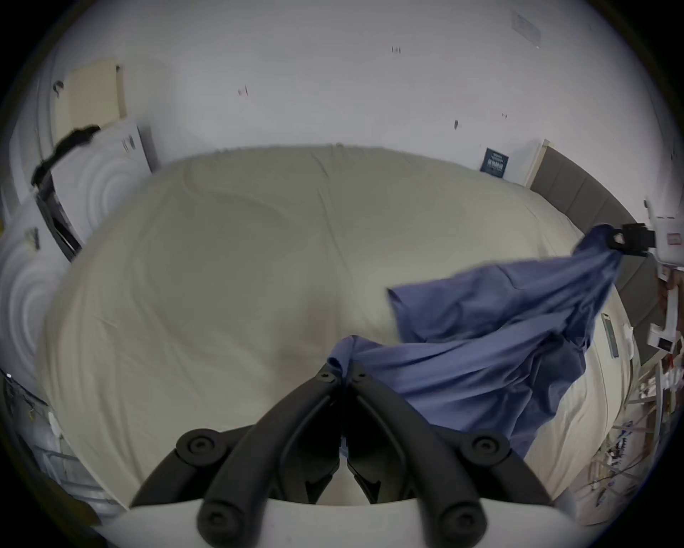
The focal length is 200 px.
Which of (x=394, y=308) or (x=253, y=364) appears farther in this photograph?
(x=394, y=308)

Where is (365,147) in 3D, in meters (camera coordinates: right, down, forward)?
(0.109, -0.589, 0.817)

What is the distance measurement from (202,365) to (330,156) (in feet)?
2.743

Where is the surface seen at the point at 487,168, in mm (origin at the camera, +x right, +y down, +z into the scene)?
(795, -581, 824)

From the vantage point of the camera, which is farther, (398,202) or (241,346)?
(398,202)

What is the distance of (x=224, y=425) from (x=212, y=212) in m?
0.481

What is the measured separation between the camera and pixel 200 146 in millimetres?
749

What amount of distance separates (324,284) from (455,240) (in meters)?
0.286

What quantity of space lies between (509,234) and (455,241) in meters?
0.215

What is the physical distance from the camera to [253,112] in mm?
672

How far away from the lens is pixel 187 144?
28.47 inches

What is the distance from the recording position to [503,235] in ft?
1.323

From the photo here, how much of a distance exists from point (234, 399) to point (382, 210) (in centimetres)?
44.3

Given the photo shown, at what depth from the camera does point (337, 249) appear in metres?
0.343

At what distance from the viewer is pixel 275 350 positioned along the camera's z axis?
8.92 inches

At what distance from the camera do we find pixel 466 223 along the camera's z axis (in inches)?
16.75

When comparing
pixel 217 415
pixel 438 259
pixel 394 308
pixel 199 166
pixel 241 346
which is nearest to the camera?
pixel 217 415

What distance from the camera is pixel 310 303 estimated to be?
27.1 cm

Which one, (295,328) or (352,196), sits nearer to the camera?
(295,328)

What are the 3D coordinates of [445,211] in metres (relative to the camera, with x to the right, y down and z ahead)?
(0.263, -0.163, 0.459)

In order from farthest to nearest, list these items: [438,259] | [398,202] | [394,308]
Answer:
[398,202], [438,259], [394,308]

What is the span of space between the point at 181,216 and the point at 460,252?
704 mm

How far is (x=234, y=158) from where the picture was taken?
2.501ft
